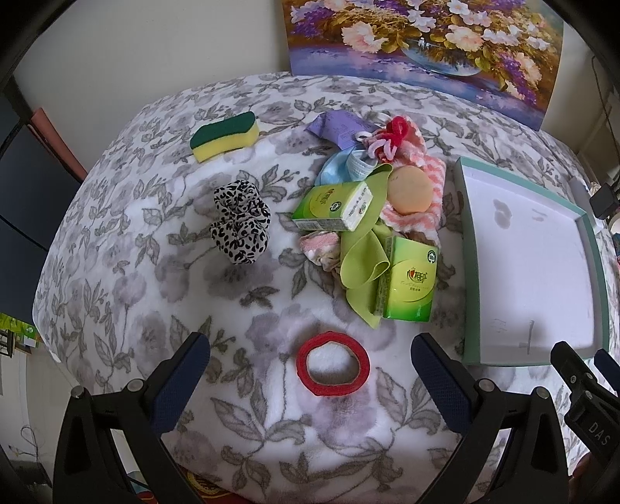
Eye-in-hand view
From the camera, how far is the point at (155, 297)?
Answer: about 22.6 cm
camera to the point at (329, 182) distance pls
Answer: about 23.5 cm
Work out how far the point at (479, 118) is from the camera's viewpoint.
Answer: about 28.5 cm
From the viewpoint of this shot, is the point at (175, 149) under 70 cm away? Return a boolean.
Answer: true
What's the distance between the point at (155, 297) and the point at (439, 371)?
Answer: about 26.9 cm
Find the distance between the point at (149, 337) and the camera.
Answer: about 20.9 cm
